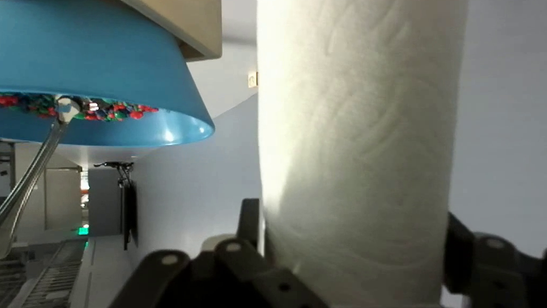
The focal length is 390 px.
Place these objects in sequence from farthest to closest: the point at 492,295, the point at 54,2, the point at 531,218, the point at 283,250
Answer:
the point at 531,218 → the point at 54,2 → the point at 283,250 → the point at 492,295

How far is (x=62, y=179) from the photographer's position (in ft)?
22.394

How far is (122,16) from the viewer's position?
0.761 feet

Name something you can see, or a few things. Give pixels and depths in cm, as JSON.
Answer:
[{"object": "roll", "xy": [363, 114], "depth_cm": 11.9}]

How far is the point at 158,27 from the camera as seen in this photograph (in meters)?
0.255

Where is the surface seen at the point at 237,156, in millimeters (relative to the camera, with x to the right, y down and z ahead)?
(-120, 10, 1277)

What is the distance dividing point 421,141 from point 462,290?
53 millimetres

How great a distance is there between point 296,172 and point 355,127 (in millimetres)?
24

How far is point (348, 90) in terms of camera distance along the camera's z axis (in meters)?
0.119

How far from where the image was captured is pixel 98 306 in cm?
471.3

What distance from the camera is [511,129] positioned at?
1.356ft

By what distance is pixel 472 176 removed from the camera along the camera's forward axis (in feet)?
1.498

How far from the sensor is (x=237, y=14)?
568mm

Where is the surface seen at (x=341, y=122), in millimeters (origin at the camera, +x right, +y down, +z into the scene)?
(21, -10, 121)

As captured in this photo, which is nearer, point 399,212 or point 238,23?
point 399,212

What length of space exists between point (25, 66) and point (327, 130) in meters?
0.153

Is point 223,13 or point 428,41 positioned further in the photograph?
point 223,13

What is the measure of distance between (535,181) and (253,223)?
37.3 centimetres
